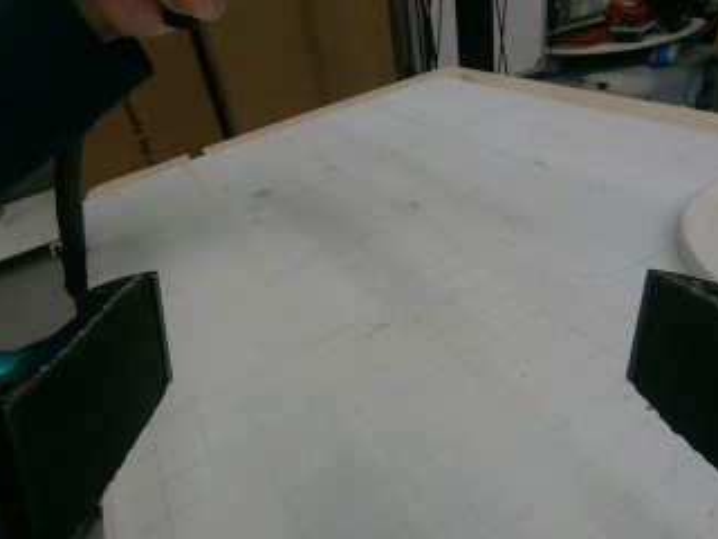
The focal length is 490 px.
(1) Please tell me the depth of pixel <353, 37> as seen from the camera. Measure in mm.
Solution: about 1521 mm
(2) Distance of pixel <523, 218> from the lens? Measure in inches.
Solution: about 13.9 in
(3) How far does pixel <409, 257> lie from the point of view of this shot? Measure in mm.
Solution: about 339 mm
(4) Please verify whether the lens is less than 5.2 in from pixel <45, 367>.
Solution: yes
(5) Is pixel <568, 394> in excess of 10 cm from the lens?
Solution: yes
